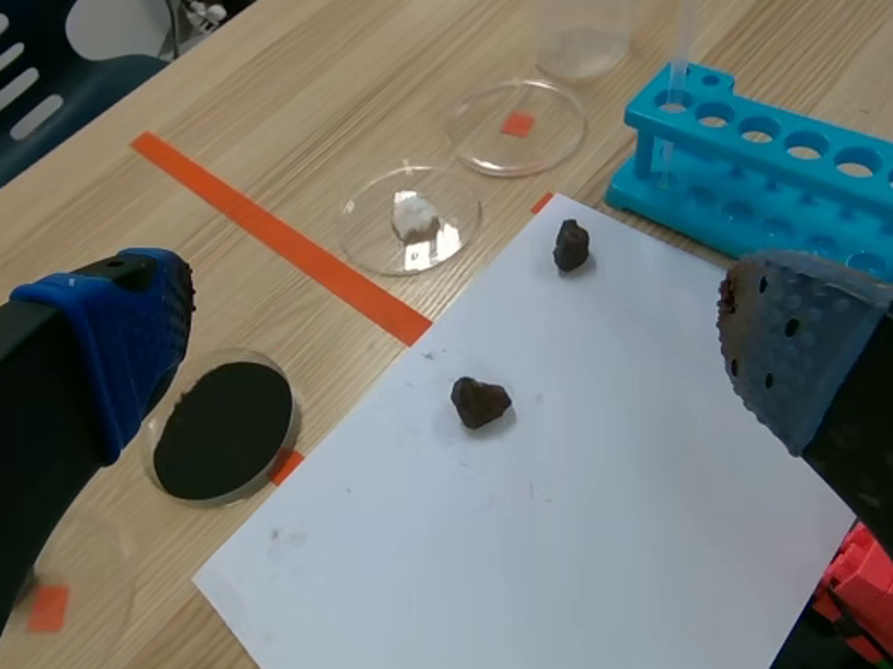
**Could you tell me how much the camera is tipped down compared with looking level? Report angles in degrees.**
57 degrees

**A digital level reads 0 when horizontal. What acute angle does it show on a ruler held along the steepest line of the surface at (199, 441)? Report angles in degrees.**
2 degrees

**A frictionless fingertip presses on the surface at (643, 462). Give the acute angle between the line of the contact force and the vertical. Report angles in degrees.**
0 degrees

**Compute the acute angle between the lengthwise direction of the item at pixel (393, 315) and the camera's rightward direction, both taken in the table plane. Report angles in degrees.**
42 degrees

